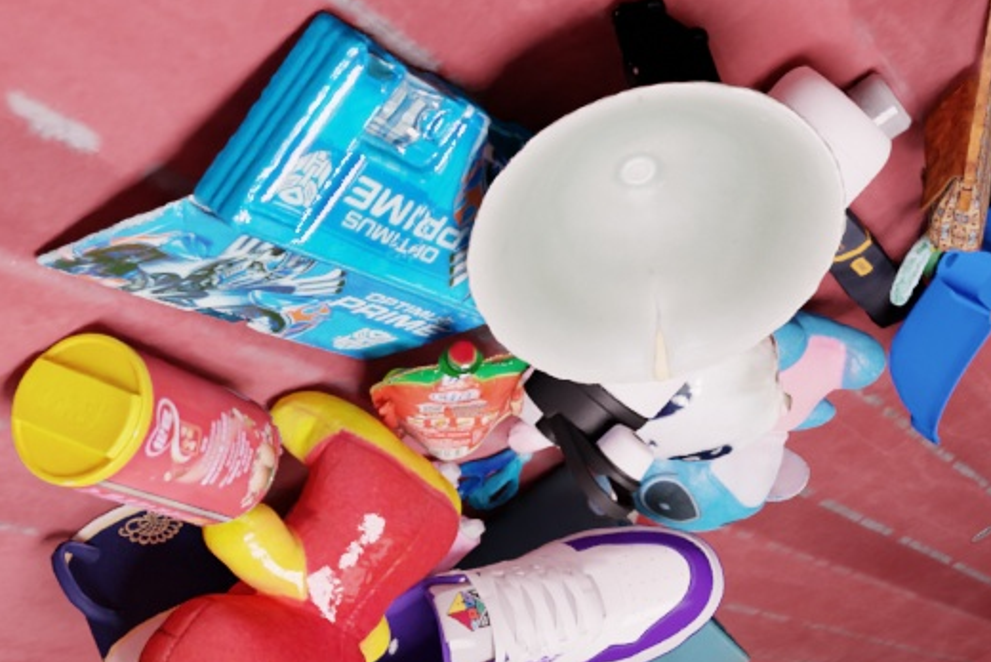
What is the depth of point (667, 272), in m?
0.85
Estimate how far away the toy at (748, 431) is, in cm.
114.1
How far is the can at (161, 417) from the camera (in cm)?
80.5
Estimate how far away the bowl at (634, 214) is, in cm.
79.1
